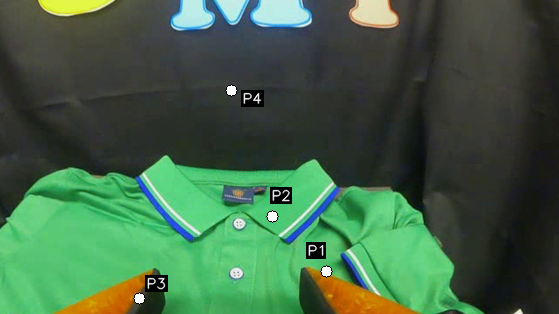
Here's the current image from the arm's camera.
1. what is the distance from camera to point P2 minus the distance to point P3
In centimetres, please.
about 10.8 cm
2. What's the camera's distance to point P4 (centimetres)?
about 74.4 cm
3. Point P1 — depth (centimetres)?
about 18.3 cm
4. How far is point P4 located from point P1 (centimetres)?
about 65.3 cm
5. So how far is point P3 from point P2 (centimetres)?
about 12.5 cm
